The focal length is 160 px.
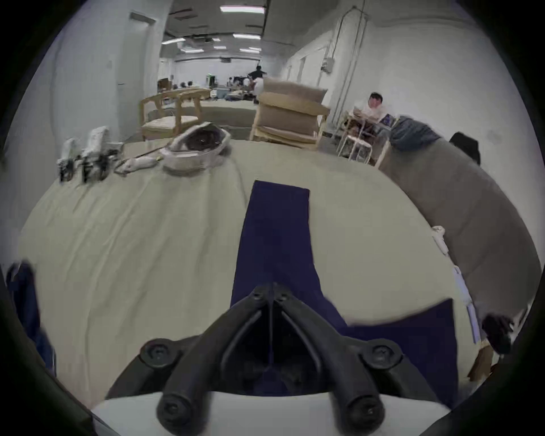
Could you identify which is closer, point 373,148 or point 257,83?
point 373,148

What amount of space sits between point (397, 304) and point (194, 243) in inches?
16.77

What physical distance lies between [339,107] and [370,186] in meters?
3.118

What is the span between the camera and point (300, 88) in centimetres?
76.7

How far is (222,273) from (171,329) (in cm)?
11.8

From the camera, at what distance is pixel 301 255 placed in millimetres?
290

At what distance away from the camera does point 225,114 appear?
4.634ft

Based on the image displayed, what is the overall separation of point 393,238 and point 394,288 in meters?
0.182

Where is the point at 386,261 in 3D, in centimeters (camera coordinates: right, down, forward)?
(28.0, 10.6, 32.5)

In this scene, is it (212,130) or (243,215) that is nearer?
(243,215)

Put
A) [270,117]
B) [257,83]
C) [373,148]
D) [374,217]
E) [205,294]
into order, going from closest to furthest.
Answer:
[205,294], [374,217], [270,117], [373,148], [257,83]

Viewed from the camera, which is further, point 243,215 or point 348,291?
point 243,215

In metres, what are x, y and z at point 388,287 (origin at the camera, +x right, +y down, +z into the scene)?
(0.253, 0.151, 0.272)

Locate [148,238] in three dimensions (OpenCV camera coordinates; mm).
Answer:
(-231, 37, 241)

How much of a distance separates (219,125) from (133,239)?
1667 mm

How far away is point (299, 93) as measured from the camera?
789 millimetres

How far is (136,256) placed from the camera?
21.1 centimetres

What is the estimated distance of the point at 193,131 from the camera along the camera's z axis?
462 millimetres

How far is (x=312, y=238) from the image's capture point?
0.330 metres

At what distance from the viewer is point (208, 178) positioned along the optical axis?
1.344 feet

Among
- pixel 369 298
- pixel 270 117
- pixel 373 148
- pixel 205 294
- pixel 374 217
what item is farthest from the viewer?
pixel 373 148

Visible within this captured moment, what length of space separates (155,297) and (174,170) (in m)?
0.371

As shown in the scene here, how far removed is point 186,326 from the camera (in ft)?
0.544
